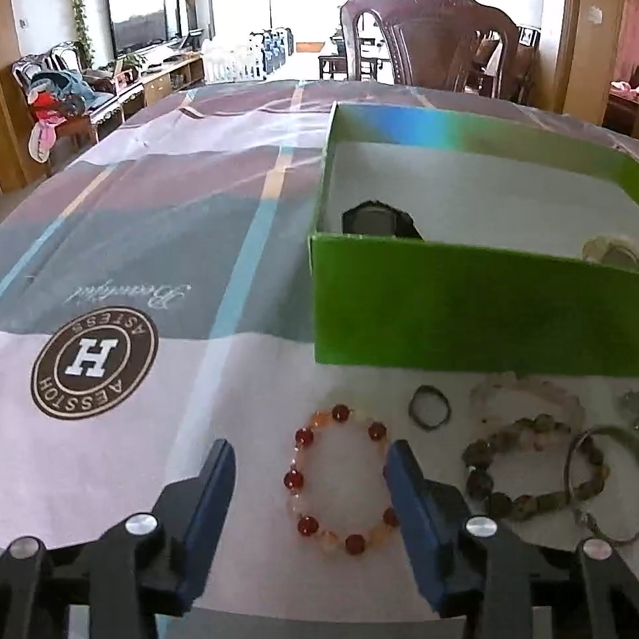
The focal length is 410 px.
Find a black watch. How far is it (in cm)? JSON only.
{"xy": [379, 220], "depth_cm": 24.0}
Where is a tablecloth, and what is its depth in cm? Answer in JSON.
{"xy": [43, 242], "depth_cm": 29.6}
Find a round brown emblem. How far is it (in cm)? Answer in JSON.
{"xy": [95, 361], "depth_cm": 20.4}
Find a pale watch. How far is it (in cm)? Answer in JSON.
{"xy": [612, 252], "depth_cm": 21.7}
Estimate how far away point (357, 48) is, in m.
0.803
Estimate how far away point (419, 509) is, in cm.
8.2
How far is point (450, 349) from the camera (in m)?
0.180
